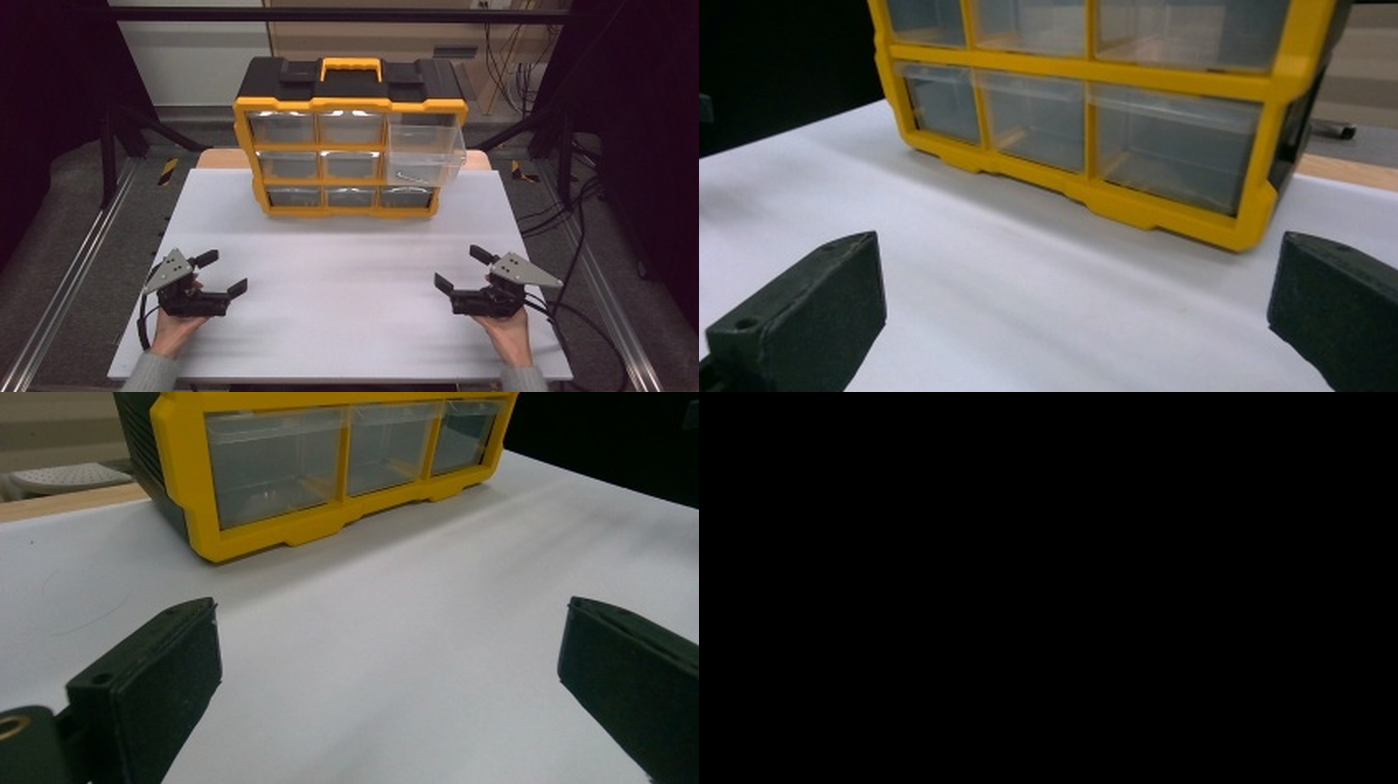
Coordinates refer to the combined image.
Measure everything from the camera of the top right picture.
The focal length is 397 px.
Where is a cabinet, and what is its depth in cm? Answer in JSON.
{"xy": [1092, 110], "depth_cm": 29.7}
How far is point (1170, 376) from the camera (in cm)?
20.0
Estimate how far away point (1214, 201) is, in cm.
27.1
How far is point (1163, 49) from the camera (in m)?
0.249
